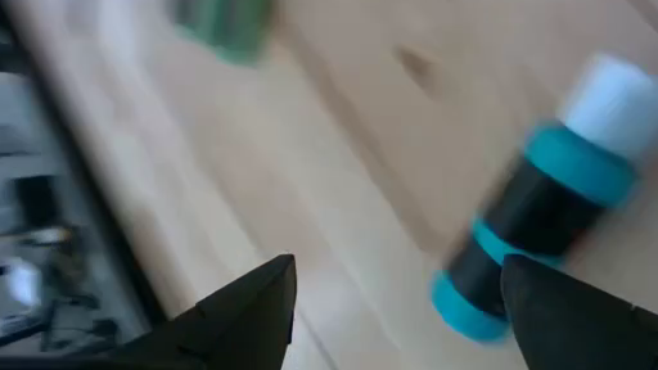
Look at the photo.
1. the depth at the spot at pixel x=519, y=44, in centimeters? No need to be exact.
14
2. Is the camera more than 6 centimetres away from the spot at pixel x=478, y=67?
Yes
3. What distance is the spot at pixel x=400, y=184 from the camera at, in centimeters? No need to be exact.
18
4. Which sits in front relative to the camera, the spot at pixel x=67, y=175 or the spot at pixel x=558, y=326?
spot at pixel x=558, y=326
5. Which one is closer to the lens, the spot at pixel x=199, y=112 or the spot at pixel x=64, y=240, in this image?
spot at pixel x=199, y=112
